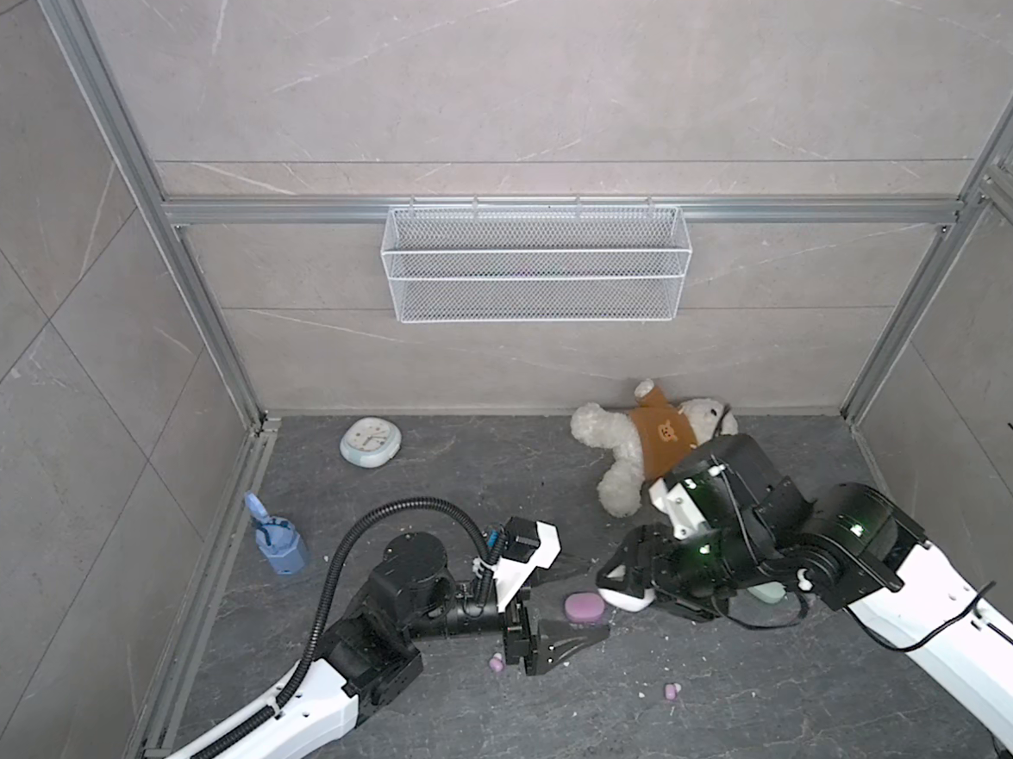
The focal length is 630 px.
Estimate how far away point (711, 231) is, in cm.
99.1
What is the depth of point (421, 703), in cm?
87.7
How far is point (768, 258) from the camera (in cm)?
101.7
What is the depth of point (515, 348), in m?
1.149
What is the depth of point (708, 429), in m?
1.093
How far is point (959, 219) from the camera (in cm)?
93.9
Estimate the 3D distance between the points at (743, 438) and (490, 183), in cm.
62.3
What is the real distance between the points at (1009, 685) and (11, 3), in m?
1.135
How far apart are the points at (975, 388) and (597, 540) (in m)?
0.625
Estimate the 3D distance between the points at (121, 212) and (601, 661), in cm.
93.0
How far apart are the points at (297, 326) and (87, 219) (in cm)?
34.3
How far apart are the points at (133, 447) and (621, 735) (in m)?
0.797
